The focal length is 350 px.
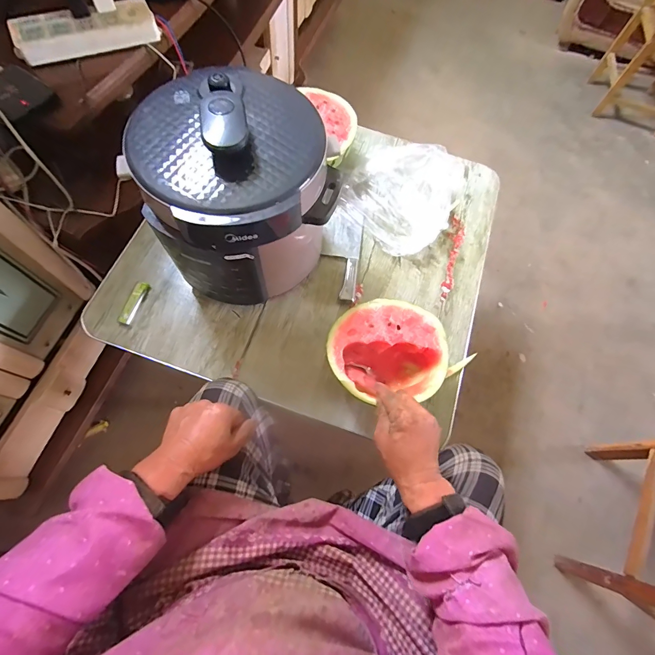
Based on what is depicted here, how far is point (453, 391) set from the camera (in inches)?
23.87

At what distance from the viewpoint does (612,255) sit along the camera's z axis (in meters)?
1.303

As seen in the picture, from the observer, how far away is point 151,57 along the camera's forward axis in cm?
65.6

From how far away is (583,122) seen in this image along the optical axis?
1.523 meters

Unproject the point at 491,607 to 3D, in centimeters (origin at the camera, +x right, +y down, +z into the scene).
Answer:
(13.8, 23.6, 29.4)

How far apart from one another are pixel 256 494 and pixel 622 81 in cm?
202.0

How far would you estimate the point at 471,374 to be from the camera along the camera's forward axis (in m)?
1.109

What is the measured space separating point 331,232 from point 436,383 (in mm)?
367

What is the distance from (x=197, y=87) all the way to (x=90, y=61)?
29.8 centimetres

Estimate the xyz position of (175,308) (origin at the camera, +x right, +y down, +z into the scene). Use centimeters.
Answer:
(-27.5, -3.5, 63.5)

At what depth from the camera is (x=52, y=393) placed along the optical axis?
0.775 m

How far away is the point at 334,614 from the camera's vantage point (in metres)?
0.323

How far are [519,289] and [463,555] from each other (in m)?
1.096

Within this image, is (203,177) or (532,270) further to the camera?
(532,270)

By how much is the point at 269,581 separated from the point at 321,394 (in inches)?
11.10

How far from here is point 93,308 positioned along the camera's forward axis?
621 millimetres

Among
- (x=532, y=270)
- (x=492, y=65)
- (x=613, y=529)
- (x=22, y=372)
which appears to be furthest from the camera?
(x=492, y=65)

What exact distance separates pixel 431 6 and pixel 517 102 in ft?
2.513

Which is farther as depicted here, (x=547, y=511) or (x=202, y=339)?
(x=547, y=511)

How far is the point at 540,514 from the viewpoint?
981mm

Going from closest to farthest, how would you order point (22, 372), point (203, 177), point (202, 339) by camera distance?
1. point (203, 177)
2. point (202, 339)
3. point (22, 372)

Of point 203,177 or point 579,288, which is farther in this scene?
point 579,288

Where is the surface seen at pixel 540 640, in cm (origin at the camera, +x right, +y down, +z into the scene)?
(17.4, 25.6, 28.6)
